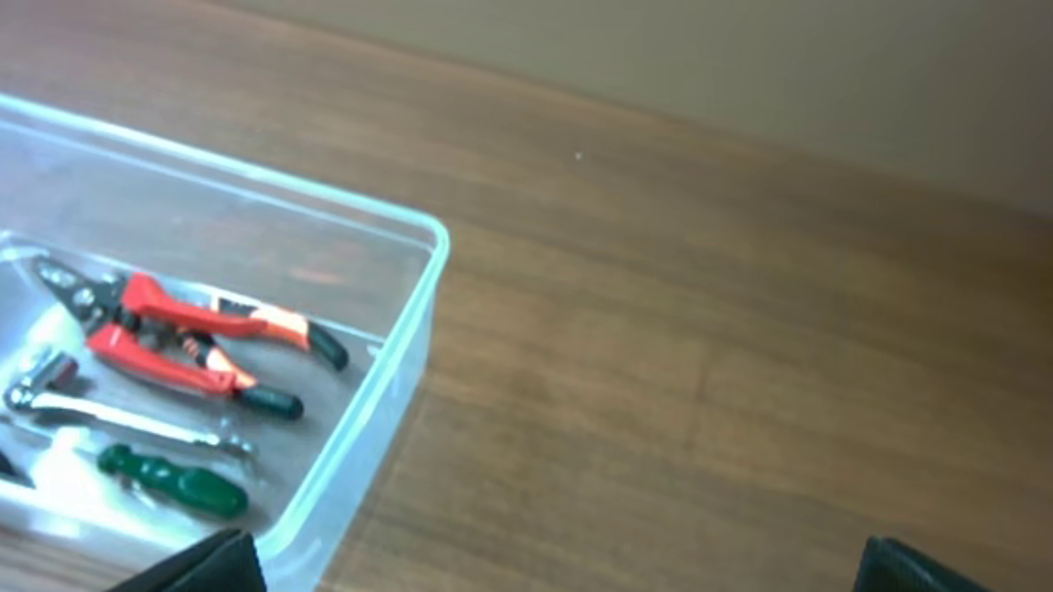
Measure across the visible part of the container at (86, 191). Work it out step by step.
Actual size ≈ 20.2 cm
Edge pixels: (98, 556), (211, 154)
Size in the image = √((211 - 98)² + (556 - 154)²) = 418 px
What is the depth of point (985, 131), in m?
0.564
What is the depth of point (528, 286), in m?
0.431
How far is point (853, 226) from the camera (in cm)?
54.6
